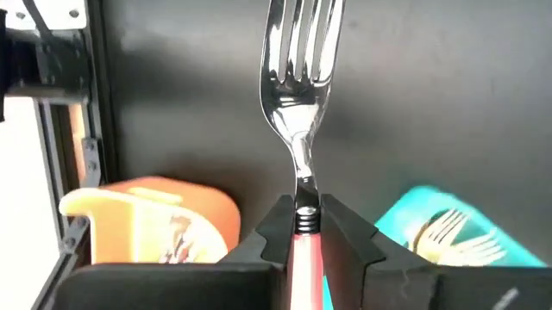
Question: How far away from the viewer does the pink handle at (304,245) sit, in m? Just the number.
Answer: 0.093

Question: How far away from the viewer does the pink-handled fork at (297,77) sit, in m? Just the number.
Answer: 0.085

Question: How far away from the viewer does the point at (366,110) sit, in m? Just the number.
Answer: 0.244

